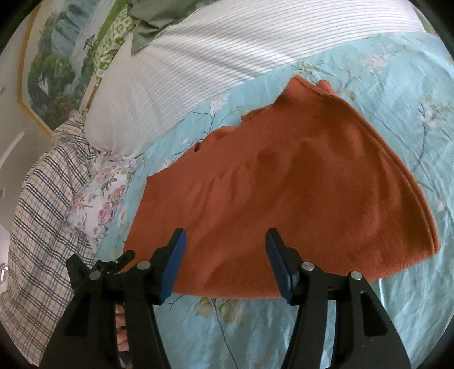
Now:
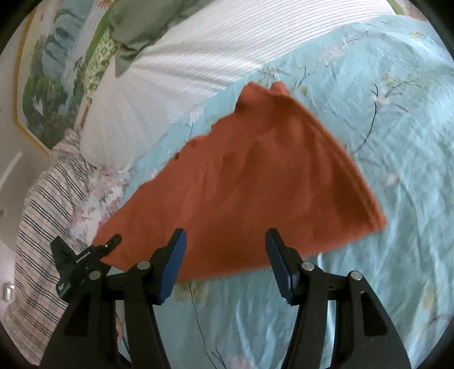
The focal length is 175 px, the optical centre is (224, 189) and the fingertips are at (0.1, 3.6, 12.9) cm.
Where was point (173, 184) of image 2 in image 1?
[193, 179]
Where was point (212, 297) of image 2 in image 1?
[249, 319]
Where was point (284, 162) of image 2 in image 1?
[339, 172]
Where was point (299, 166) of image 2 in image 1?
[358, 178]
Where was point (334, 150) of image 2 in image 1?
[400, 168]
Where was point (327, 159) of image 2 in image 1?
[393, 176]
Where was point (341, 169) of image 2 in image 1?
[407, 190]
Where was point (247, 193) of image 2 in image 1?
[292, 201]
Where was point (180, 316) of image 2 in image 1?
[201, 333]
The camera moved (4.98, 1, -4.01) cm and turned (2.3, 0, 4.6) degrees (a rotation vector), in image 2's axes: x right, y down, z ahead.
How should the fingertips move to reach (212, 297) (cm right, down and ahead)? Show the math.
Match in image 1: (249, 319)
Lens distortion: too large to triangulate
Estimated depth ≈ 17.4 cm
Right of the camera ≈ -1.4 cm
Down from the camera ≈ 12.5 cm
From the fingertips = (right, down, depth) - fingertips = (-1.4, 12.5, 17.4) - (0.1, 3.6, 12.9) = (-1.5, 8.9, 4.5) cm
Would the fingertips close on that exact spot? no
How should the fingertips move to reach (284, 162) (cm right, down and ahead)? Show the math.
Match in image 1: (339, 172)
Lens distortion: too large to triangulate
Estimated depth ≈ 17.7 cm
Right of the camera ≈ 6.4 cm
Down from the camera ≈ -2.9 cm
From the fingertips = (right, down, depth) - fingertips = (6.4, -2.9, 17.7) - (0.1, 3.6, 12.9) = (6.3, -6.5, 4.8) cm
Would the fingertips close on that exact spot? no
